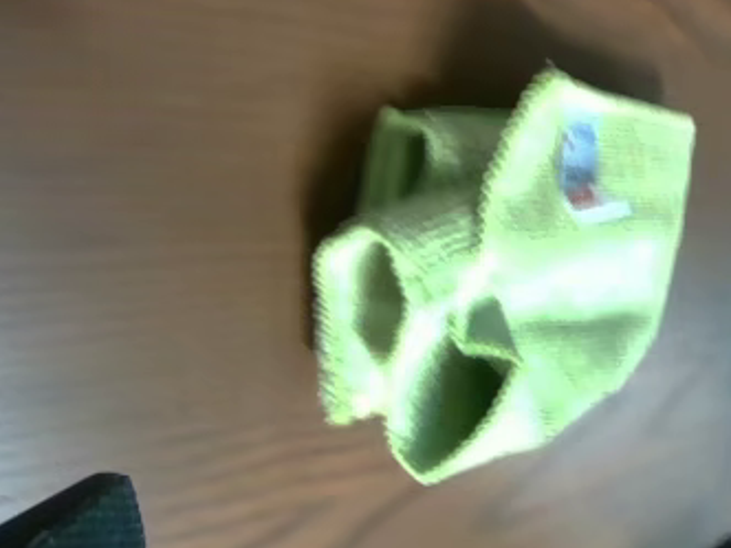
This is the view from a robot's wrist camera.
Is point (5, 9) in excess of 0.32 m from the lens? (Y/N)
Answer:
N
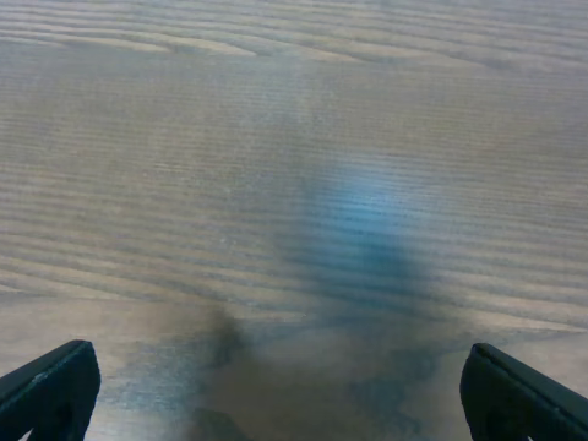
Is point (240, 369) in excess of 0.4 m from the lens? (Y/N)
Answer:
N
